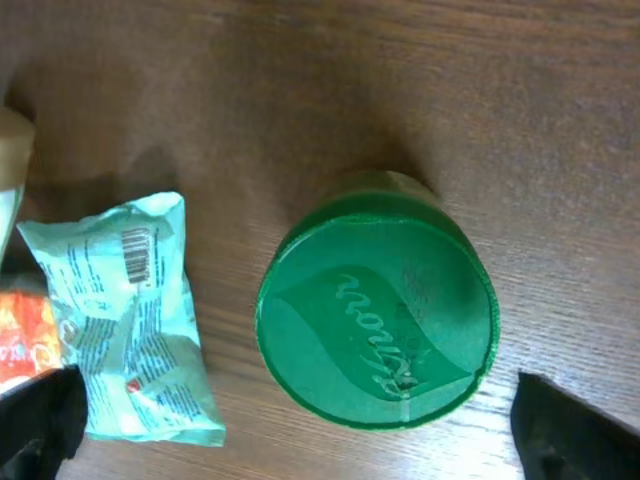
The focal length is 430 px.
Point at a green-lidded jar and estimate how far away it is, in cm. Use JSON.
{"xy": [379, 311], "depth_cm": 11.7}
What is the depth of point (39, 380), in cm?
8.3
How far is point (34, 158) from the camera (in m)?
0.22
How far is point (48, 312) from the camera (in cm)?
21.2
